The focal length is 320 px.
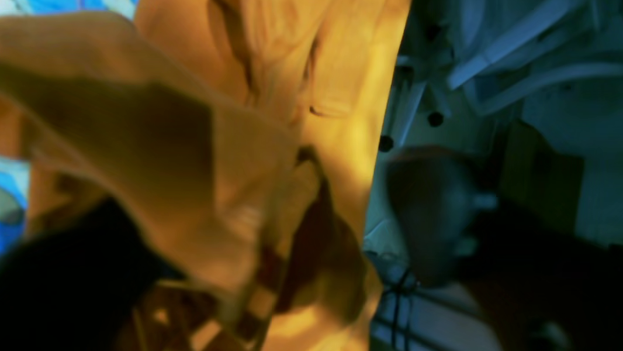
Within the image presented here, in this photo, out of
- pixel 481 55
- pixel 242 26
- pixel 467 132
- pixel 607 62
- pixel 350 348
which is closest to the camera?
pixel 242 26

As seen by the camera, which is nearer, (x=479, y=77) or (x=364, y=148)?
(x=364, y=148)

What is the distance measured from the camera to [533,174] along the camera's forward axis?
1.822m

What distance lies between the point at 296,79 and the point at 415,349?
196 millimetres

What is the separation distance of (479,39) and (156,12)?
1073 millimetres

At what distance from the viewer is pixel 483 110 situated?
3.933 feet

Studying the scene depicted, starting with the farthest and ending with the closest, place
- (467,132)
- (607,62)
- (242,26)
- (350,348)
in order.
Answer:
(467,132), (607,62), (350,348), (242,26)

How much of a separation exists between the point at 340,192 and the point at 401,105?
4.385 ft

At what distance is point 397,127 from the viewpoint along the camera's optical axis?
1428mm

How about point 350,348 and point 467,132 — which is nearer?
point 350,348

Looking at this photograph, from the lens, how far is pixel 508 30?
885 millimetres

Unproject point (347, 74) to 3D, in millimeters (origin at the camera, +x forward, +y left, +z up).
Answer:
(198, -22, 62)

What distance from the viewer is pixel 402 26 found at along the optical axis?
227 millimetres

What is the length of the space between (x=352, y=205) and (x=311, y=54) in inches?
3.63

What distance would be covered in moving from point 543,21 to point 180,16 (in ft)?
3.193

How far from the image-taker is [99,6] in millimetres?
128

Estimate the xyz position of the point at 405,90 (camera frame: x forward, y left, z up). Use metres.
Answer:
(1.444, -0.426, 0.381)

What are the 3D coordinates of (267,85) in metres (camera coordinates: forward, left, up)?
(0.153, 0.021, 0.043)

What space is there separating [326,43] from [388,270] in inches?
6.92

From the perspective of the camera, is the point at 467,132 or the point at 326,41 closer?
the point at 326,41

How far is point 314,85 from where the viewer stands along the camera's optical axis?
184mm

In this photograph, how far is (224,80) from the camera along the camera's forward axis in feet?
0.500

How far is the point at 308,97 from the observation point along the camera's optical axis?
18.4 centimetres
